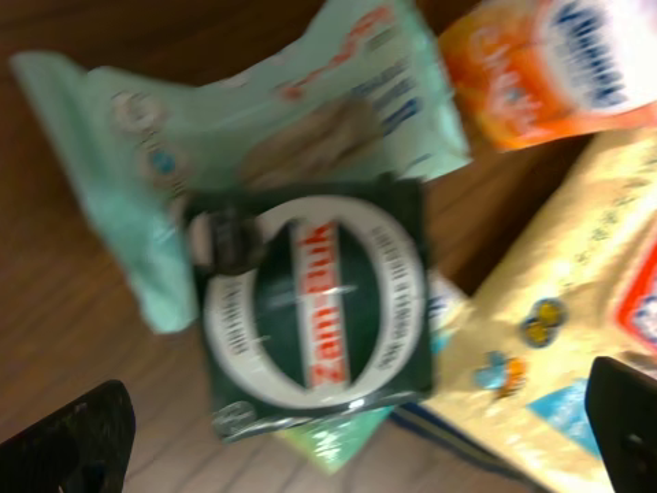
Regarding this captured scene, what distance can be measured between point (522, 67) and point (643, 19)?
3.2 cm

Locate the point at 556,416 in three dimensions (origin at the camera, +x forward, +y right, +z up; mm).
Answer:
(157, 83, -62)

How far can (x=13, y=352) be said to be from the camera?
142 millimetres

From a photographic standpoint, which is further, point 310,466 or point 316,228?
point 310,466

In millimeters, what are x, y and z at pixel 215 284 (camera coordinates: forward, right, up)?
(108, -27, -9)

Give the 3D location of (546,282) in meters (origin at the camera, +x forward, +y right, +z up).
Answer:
(0.159, 0.080, -0.013)

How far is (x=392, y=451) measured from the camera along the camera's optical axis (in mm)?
181

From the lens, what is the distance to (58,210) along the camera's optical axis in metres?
0.14

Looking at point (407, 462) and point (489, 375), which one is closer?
point (489, 375)

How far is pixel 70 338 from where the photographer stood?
0.479 feet

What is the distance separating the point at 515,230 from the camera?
18.3 cm

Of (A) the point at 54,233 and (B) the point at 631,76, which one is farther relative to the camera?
(A) the point at 54,233

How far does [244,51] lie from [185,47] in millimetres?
19

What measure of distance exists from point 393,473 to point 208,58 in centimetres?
17.3

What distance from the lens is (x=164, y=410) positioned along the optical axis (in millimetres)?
156

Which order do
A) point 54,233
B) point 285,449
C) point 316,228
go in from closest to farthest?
point 316,228
point 54,233
point 285,449

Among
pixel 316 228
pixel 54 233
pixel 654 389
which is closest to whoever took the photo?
pixel 654 389

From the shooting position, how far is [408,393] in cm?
12.1

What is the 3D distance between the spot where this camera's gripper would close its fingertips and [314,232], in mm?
41

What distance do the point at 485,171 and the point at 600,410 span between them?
112 millimetres

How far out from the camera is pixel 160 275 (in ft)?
0.44

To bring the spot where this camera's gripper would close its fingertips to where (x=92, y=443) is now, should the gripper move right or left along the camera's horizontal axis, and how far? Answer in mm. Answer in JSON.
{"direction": "left", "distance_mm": 47}

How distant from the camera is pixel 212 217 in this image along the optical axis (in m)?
0.10

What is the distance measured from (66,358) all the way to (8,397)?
20 millimetres

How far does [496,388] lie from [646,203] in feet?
0.29

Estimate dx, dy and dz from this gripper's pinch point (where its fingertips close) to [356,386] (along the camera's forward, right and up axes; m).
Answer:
(0.022, 0.004, -0.003)

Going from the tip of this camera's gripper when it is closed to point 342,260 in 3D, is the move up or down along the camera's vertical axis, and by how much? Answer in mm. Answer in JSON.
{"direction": "up", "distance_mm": 31}
